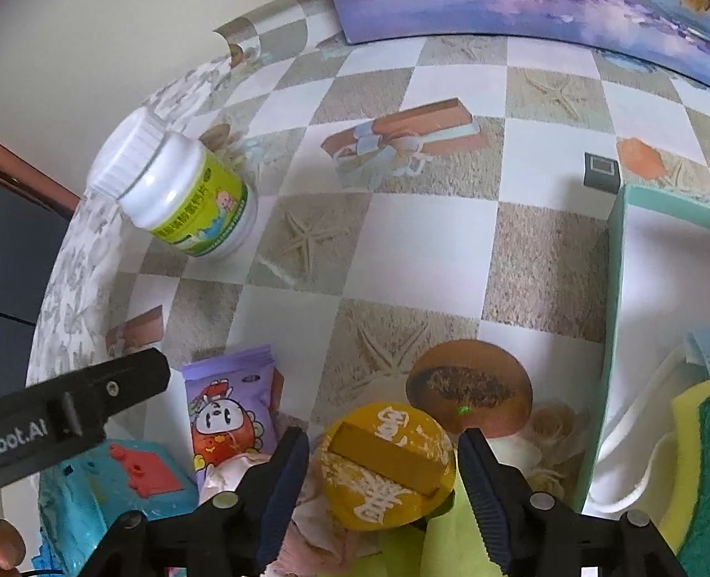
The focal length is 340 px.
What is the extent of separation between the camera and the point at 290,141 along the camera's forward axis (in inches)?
8.96

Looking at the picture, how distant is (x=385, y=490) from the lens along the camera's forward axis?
10.1 centimetres

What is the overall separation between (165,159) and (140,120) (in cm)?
2.6

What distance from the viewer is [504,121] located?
0.551ft

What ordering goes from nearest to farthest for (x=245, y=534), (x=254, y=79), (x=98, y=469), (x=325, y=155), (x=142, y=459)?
(x=245, y=534) → (x=98, y=469) → (x=142, y=459) → (x=325, y=155) → (x=254, y=79)

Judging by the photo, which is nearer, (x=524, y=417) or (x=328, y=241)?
(x=524, y=417)

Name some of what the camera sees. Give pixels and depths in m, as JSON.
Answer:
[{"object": "yellow round disc", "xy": [385, 469], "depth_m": 0.106}, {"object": "purple wipes packet", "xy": [229, 407], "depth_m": 0.148}, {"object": "lime cloth", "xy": [429, 575], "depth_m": 0.090}, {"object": "small black square", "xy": [602, 172], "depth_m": 0.136}, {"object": "pink cloth", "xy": [313, 536], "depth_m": 0.106}]

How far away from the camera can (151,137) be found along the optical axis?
5.21 inches

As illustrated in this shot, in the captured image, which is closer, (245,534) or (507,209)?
(245,534)

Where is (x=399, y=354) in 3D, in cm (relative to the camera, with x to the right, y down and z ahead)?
(1.9, 2.8, 14.5)

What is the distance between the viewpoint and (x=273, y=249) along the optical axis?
195 millimetres

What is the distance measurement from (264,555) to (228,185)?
178 mm

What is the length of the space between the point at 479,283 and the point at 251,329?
12.0 cm

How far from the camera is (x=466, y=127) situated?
17.5cm

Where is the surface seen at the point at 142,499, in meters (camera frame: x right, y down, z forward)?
(-0.104, 0.093, 0.116)

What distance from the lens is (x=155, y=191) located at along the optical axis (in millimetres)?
147

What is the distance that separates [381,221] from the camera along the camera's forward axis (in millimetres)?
172

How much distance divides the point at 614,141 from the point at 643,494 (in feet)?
0.587
